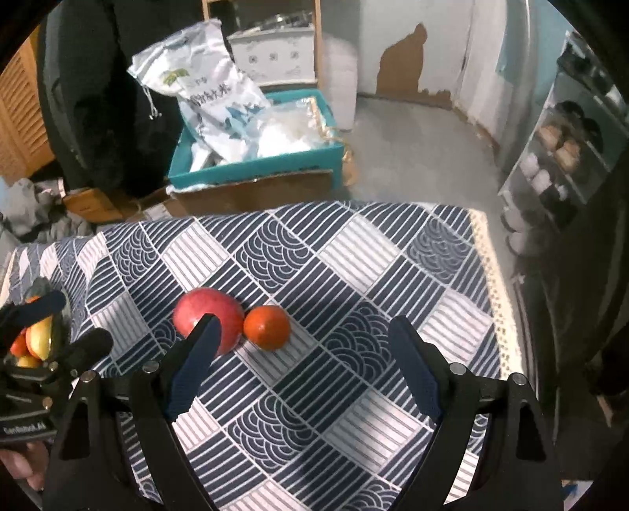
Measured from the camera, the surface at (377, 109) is 1194 millimetres away.
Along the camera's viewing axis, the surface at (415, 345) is 84 millimetres out.
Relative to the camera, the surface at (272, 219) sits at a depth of 294 millimetres.
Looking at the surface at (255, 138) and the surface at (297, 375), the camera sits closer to the surface at (297, 375).
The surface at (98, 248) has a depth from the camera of 288 millimetres.
